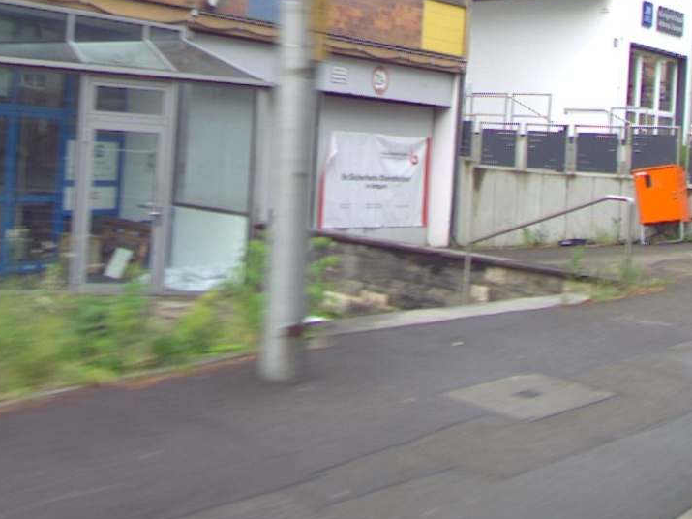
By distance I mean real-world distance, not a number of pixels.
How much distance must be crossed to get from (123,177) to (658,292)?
8.63m

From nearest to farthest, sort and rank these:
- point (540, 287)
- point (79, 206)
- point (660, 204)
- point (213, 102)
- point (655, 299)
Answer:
point (655, 299) < point (540, 287) < point (79, 206) < point (213, 102) < point (660, 204)

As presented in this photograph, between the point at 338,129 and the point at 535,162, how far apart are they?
156 inches

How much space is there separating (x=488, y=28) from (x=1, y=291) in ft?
60.4

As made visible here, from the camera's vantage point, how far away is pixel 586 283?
1009cm

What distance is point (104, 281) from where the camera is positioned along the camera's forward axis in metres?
12.9

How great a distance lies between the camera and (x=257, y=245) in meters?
13.0

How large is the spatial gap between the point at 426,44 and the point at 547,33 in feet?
26.5

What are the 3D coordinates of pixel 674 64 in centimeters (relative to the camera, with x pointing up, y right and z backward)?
(542, 920, -2895)

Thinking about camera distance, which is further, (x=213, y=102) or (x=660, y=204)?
(x=660, y=204)

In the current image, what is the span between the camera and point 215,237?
13.6 meters

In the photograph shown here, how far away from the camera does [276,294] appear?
1277 cm

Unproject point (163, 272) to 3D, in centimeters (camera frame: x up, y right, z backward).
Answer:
(-19, -238, -1249)

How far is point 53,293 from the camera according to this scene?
11.7 m

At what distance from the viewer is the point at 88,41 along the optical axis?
1257cm

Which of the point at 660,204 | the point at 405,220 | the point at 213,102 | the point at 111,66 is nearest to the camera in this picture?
the point at 111,66

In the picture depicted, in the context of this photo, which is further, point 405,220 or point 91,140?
point 405,220

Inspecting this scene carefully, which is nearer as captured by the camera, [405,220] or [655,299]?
[655,299]

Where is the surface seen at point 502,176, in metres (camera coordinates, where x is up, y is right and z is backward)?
(1.58, 3.00, -19.58)

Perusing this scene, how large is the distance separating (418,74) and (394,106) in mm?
779

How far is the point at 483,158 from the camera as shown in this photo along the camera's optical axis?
19.9m

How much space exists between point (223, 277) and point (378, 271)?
248cm

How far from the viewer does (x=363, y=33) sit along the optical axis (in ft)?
56.2
